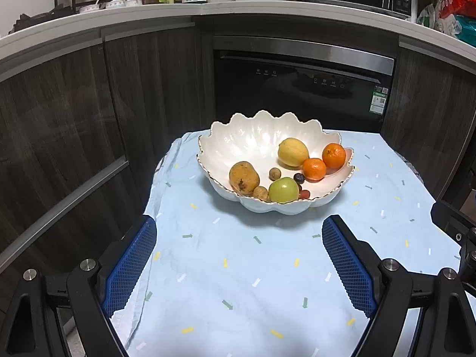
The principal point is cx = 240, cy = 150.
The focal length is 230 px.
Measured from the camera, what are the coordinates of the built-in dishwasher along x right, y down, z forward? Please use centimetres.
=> (19.1, -20.7, 66.7)
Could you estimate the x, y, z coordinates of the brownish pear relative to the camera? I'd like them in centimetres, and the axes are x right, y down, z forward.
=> (0.8, 3.8, 36.7)
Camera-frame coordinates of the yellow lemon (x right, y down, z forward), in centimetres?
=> (9.9, -0.3, 41.9)
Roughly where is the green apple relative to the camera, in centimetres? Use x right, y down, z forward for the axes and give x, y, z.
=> (6.6, 5.4, 33.9)
